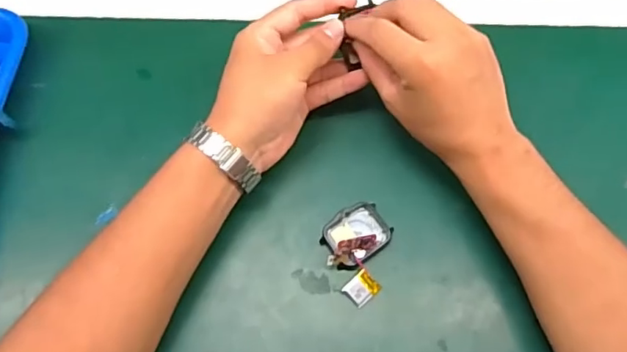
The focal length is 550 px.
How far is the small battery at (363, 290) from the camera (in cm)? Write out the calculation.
Edge pixels: (372, 277), (350, 300)
True span: about 2.2 cm
Span in the image = sqrt((372 - 350)^2 + (300 - 277)^2) = 32 px
Distance = focal length * true span / span in the image = 550 * 2.2 / 32 = 37.8 cm
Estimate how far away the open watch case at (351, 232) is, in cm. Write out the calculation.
Edge pixels: (327, 263), (384, 220)
True span: about 5.1 cm
Span in the image = sqrt((384 - 327)^2 + (263 - 220)^2) = 71 px
Distance = focal length * true span / span in the image = 550 * 5.1 / 71 = 39.5 cm
